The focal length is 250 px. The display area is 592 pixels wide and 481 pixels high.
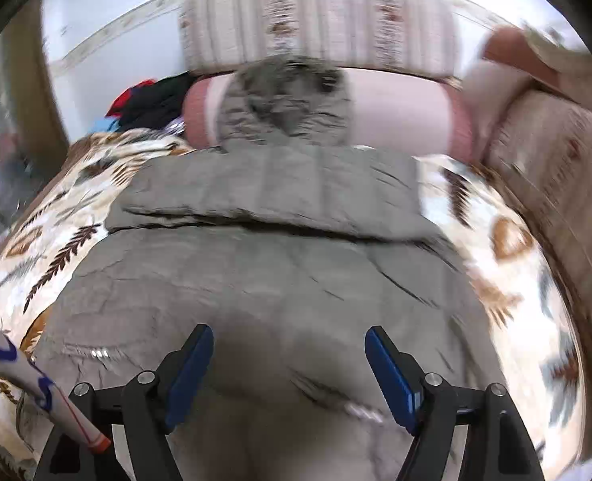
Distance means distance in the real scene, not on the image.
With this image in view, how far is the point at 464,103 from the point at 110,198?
928 millimetres

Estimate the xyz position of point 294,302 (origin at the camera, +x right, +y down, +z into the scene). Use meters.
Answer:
(-0.001, 0.057, 0.220)

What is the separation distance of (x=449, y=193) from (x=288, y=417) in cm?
46.2

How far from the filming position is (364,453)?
0.12 m

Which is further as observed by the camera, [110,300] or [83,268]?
[83,268]

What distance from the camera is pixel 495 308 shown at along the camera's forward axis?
230 mm

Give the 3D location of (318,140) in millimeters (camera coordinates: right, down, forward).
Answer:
(44, -192, 443)

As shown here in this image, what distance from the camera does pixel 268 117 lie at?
0.50 m

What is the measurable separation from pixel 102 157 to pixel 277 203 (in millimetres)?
650

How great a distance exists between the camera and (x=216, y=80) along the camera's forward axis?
1.769ft

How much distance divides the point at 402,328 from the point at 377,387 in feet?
0.20

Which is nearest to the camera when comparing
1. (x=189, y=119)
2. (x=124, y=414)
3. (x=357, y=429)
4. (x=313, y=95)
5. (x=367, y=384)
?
(x=124, y=414)

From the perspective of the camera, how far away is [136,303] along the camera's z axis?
0.21 meters

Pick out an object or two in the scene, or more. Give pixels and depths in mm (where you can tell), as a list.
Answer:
- bolster (405, 110): 501 mm
- hood (289, 98): 485 mm
- blanket (505, 274)

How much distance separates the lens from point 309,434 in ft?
0.43

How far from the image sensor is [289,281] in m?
0.24

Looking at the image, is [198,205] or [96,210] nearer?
[198,205]

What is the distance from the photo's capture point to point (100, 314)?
19.7cm
